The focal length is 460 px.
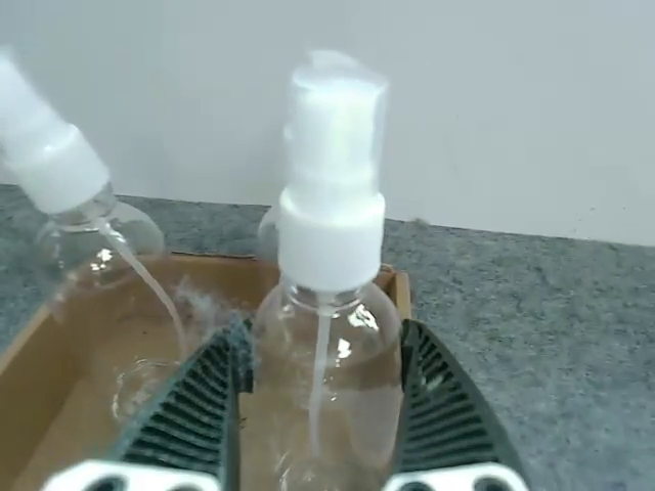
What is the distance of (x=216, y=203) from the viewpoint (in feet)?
1.08

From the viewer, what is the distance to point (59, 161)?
12.6 centimetres

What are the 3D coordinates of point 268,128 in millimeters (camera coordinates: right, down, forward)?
(-44, -74, 291)

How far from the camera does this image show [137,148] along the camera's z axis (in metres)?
0.31

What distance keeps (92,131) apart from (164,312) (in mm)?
191

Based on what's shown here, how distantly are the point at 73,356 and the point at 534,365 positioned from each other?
0.21 m

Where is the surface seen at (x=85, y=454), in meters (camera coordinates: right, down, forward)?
(-0.102, 0.084, 0.185)

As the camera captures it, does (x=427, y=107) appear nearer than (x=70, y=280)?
No

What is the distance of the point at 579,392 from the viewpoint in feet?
0.70

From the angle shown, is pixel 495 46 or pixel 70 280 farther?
pixel 495 46

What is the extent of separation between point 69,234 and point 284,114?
17.1cm

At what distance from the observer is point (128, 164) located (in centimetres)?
32.3

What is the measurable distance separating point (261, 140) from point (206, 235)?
0.234ft

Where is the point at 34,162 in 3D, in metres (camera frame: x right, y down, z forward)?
(-0.080, -0.022, 0.122)

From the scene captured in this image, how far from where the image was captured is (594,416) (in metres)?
0.20

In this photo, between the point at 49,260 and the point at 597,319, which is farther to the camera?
the point at 597,319

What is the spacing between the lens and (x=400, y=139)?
0.28m

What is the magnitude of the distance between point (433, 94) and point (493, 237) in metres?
0.10

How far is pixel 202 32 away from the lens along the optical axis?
259 mm

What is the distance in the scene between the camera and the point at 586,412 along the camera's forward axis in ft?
0.67

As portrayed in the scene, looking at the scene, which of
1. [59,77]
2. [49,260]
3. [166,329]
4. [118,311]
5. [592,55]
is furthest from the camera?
[59,77]

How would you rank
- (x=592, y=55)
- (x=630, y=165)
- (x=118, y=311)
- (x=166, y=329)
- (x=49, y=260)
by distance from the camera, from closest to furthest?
(x=49, y=260), (x=118, y=311), (x=166, y=329), (x=592, y=55), (x=630, y=165)

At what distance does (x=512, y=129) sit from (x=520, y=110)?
11mm
